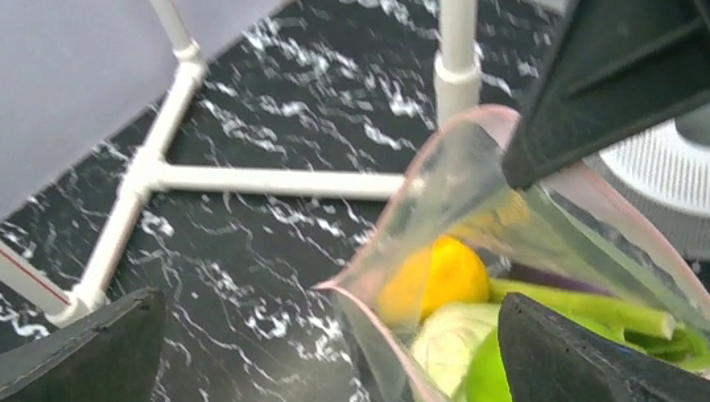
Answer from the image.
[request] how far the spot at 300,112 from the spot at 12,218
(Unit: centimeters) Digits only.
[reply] 38.0
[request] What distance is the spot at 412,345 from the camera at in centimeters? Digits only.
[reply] 35.3
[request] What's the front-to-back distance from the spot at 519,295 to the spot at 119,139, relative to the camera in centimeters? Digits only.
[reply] 60.0
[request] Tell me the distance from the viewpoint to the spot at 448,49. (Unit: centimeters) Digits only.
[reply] 43.4
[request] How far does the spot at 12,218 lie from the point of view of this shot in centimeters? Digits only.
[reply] 68.9
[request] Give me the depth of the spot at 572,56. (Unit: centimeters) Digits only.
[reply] 20.6
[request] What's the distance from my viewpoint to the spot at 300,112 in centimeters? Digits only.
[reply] 71.1
